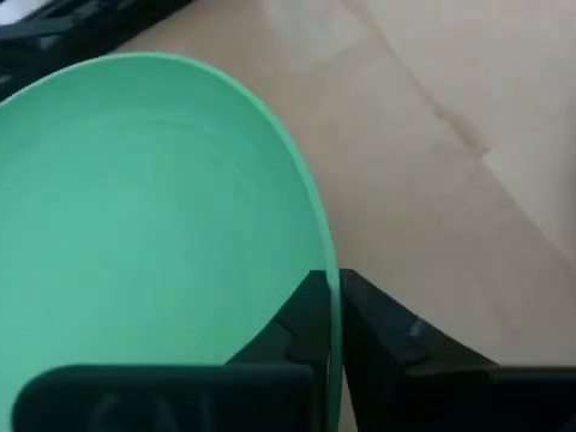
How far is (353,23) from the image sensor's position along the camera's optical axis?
0.202 m

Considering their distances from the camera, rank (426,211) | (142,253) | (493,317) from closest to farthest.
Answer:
(493,317), (426,211), (142,253)

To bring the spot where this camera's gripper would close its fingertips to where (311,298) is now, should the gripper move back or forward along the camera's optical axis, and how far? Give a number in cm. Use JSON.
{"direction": "back", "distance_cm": 2.4}

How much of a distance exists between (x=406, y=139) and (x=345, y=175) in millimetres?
29

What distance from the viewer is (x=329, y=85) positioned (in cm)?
18.9

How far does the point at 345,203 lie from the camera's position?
158 millimetres

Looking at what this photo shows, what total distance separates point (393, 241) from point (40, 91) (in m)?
0.164

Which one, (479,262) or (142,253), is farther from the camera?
(142,253)

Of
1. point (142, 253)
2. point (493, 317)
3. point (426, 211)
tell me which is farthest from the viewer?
point (142, 253)

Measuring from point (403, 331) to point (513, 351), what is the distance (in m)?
0.071

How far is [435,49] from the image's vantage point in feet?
0.580

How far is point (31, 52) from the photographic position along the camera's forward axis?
0.259 metres

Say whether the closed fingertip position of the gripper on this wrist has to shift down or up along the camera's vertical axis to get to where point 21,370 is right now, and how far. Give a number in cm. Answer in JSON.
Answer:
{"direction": "down", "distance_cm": 4.4}

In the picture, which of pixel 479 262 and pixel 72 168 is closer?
pixel 479 262

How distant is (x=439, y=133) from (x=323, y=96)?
0.059m

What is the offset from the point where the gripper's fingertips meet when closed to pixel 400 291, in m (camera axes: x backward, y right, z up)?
(-0.027, 0.028, -0.007)

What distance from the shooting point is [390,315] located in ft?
0.249

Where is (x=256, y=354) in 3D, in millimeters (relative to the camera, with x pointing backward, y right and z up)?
(-61, -5, -22)

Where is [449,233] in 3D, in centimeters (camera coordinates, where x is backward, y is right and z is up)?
(-13.9, 5.8, -0.6)

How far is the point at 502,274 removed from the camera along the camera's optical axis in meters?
0.127

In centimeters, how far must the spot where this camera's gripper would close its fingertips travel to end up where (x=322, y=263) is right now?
0.6

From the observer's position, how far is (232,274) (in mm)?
145

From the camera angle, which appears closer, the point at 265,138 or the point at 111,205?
the point at 265,138

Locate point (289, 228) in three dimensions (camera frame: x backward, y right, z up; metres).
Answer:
(-0.129, 0.001, -0.004)

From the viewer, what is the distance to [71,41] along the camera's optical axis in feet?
0.860

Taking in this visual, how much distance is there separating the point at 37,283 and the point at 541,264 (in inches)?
7.86

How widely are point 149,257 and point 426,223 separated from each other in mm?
112
